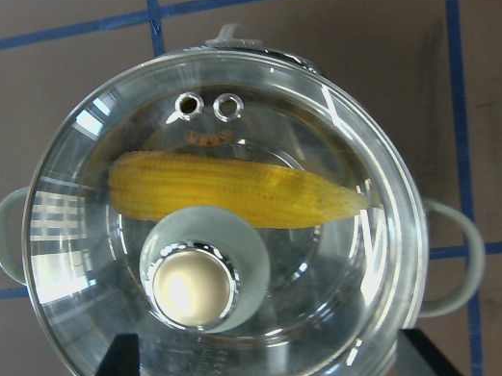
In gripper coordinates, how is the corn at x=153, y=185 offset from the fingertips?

6.7 cm left, 3.9 cm up and 15.5 cm forward from the fingertips.

